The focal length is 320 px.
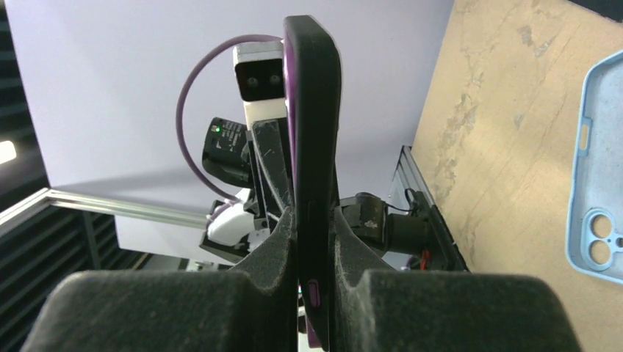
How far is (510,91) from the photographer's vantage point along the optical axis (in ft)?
1.154

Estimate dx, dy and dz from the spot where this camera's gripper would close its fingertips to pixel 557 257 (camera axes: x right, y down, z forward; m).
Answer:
(0.193, 0.046, 0.102)

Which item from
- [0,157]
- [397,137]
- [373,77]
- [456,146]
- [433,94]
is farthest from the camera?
[0,157]

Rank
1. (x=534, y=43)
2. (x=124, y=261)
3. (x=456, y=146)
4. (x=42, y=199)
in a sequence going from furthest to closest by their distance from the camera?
(x=124, y=261)
(x=42, y=199)
(x=456, y=146)
(x=534, y=43)

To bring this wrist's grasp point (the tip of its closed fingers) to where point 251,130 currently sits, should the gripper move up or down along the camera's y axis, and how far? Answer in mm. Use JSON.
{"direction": "up", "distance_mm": 57}

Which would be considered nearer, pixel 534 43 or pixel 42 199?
pixel 534 43

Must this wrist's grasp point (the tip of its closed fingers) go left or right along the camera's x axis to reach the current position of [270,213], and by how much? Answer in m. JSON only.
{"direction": "left", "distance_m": 0.038}

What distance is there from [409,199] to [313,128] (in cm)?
57.6

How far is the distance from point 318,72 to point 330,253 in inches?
1.93

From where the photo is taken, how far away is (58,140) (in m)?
0.799

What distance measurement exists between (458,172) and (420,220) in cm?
10.0

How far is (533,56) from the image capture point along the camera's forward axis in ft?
1.039

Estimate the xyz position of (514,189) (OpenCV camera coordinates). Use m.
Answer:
(0.198, 0.008, 0.318)

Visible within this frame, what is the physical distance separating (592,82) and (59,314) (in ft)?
1.037

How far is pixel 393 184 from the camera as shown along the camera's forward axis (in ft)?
2.574

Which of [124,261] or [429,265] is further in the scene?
[124,261]

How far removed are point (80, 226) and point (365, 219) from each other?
2.905 meters

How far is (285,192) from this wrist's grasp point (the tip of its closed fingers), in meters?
0.095

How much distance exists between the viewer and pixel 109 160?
0.815m

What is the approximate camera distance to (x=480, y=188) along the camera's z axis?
387mm

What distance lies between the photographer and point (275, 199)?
0.827 feet

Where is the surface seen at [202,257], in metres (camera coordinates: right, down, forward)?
(-0.420, 0.280, 1.162)

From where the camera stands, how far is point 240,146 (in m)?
0.334

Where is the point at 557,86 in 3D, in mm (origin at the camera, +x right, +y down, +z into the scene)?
(212, -84, 279)

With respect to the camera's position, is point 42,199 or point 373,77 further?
point 42,199

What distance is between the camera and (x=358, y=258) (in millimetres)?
86
